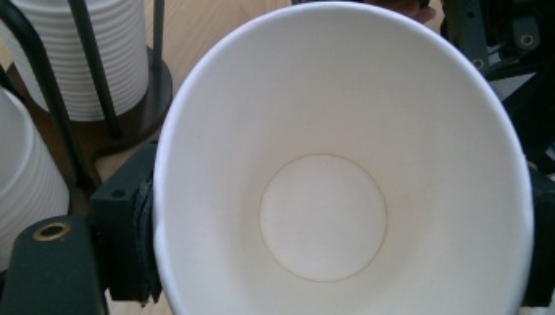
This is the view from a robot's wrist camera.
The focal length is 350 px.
**Question:** am i right that point column 105, row 134 is further from camera than the cup @ column 339, row 189
**Answer:** Yes.

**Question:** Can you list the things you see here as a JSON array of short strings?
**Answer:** ["white paper cup", "stacks of ribbed white cups", "dark wire rack", "black gripper jaws", "light wood-look surface"]

**Question:** So which is further, point column 170, row 5 or point column 126, row 100?
**Answer:** Point column 170, row 5.

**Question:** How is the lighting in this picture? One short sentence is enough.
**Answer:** The lighting is soft and a little dim, but things are easy to make out.

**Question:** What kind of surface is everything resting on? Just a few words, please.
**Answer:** A light wood-look surface

